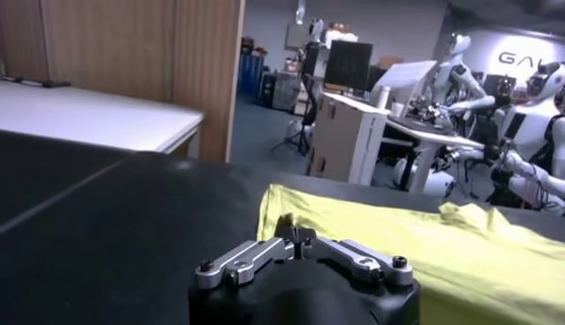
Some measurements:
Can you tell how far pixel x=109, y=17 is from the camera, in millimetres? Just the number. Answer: 1192
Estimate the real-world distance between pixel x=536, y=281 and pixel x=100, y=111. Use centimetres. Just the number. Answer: 106.6
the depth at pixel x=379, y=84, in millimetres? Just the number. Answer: 2967
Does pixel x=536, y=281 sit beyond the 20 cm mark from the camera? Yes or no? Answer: Yes
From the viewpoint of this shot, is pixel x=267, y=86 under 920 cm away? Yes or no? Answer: Yes
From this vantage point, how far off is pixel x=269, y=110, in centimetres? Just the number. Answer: 602.3
